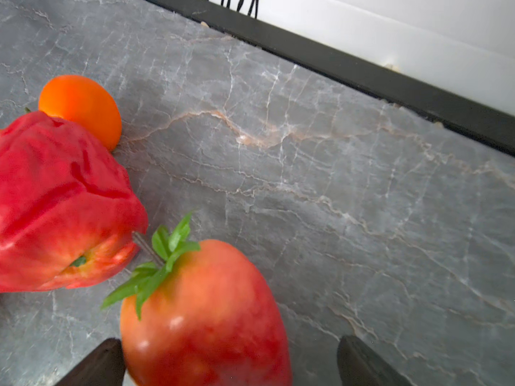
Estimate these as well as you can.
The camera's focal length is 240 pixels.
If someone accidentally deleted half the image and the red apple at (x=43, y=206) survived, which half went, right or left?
Right
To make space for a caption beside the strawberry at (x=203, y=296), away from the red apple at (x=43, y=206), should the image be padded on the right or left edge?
Right
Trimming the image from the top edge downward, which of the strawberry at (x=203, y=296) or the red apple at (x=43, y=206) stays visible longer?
The strawberry
